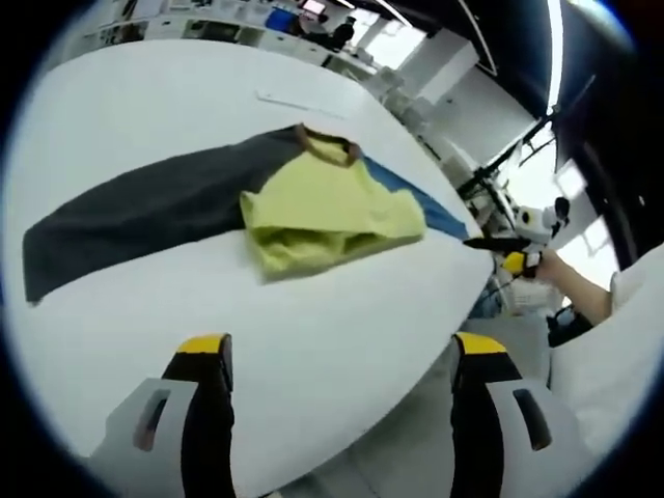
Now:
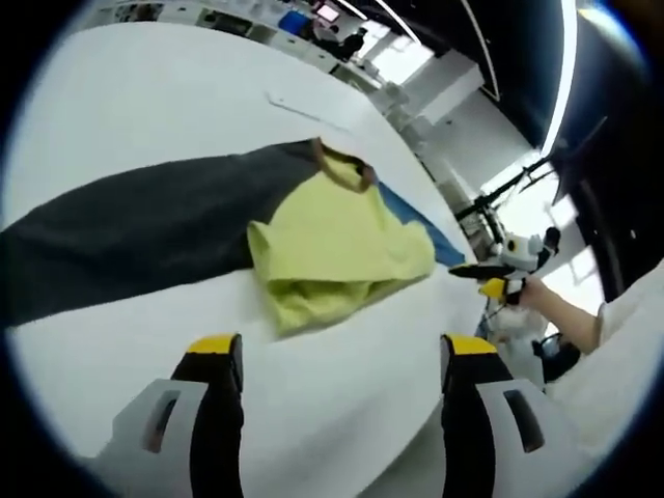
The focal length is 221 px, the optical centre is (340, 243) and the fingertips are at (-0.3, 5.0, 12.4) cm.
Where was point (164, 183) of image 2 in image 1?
[171, 172]
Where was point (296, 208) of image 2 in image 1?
[283, 180]
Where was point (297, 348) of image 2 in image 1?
[285, 291]
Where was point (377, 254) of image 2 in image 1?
[355, 212]
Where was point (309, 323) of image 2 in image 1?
[292, 267]
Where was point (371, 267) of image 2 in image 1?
[348, 220]
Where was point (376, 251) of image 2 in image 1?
[354, 210]
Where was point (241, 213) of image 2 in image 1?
[233, 187]
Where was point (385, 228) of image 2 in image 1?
[371, 195]
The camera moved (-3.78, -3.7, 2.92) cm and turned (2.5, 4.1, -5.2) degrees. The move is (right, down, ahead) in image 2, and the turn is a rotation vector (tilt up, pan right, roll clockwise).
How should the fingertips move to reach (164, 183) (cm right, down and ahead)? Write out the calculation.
In image 1: (171, 172)
Lens distortion: too large to triangulate
Depth ≈ 14.6 cm
Right of the camera ≈ -15.9 cm
Down from the camera ≈ -5.5 cm
Offset = (right, down, depth) − fingertips = (-15.9, -5.5, 14.6) − (-0.3, 5.0, 12.4) = (-15.6, -10.5, 2.2) cm
If I closed now, would that point be between the fingertips? no
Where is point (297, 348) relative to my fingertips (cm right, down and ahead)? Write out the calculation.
In image 1: (285, 291)
Lens distortion: too large to triangulate
Depth ≈ 16.6 cm
Right of the camera ≈ -3.6 cm
Down from the camera ≈ 8.6 cm
Offset = (right, down, depth) − fingertips = (-3.6, 8.6, 16.6) − (-0.3, 5.0, 12.4) = (-3.3, 3.6, 4.2) cm
If I closed now, would that point be between the fingertips? no
